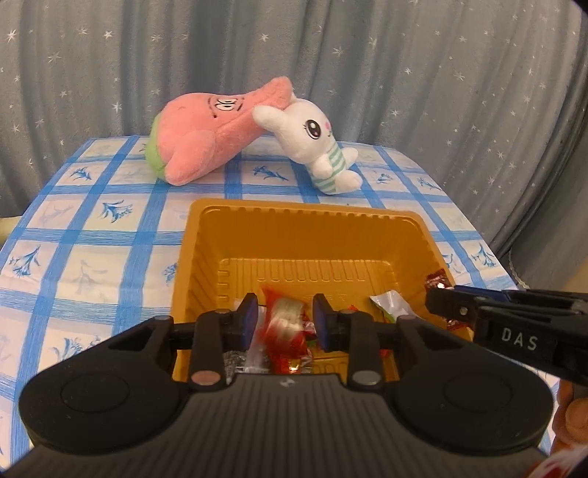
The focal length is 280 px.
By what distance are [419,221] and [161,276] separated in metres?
0.30

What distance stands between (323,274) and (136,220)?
0.25 m

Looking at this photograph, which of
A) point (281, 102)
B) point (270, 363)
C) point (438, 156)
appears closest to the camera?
point (270, 363)

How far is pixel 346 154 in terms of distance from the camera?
44.2cm

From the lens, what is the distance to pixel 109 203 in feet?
1.14

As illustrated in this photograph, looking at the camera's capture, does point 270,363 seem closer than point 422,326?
No

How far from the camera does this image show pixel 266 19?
402 mm

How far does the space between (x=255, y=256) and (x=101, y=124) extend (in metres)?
0.53

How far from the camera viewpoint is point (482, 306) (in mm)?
129

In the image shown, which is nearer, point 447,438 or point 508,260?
point 447,438

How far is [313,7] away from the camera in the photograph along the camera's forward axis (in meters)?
0.42

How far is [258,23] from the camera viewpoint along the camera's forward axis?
409mm

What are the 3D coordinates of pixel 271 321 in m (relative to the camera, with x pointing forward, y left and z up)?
(0.225, 0.013, -0.076)

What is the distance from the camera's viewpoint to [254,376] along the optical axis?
0.06m

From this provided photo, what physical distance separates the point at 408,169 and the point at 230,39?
1.687ft

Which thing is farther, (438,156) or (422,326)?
(438,156)

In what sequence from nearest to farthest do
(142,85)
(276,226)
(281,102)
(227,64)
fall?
(276,226), (281,102), (142,85), (227,64)

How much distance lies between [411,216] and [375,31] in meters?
0.42

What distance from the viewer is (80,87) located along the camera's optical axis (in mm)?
433

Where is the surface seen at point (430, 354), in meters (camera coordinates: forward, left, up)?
(0.065, -0.041, -0.035)

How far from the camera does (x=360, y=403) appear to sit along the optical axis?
0.05 metres

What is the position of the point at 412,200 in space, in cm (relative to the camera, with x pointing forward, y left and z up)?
(47.5, -23.5, 5.9)

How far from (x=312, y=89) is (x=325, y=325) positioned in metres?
0.60
